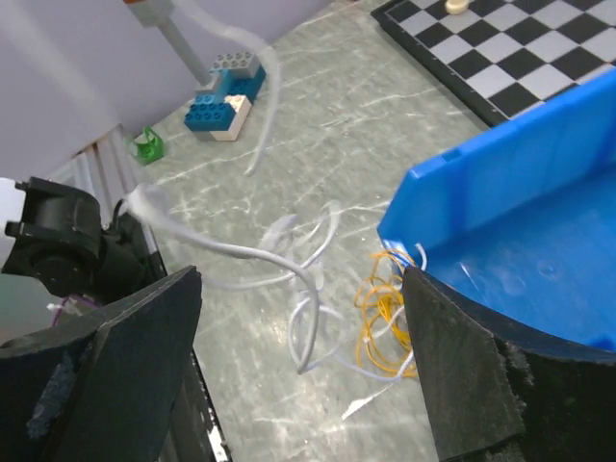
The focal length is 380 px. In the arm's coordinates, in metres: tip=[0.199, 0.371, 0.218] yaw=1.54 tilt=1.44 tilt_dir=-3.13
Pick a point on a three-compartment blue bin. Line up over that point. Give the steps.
Three-compartment blue bin: at (510, 212)
Spot straight below the gripper: (392, 374)
Gap right in the picture: about 0.121 m
Gap up in the picture: about 0.132 m
Picture right, in the arm's axes = (cos(yaw), sin(yaw)) = (cos(1.54), sin(1.54)) = (0.031, 1.000)
Picture up, in the arm's axes = (-sin(yaw), cos(yaw)) = (-1.000, 0.031)
Move = gap right * picture right + gap up * picture up = 0.121 * (0.031, 1.000) + 0.132 * (-1.000, 0.031) = (-0.128, 0.125) m
Target = tip + move = (0.199, 0.371) + (-0.128, 0.125) = (0.071, 0.496) m
Length of the move = sqrt((-0.128)^2 + 0.125^2) = 0.179 m
Lined up to begin with (within 0.02 m)? 0.179 >= 0.02, so no
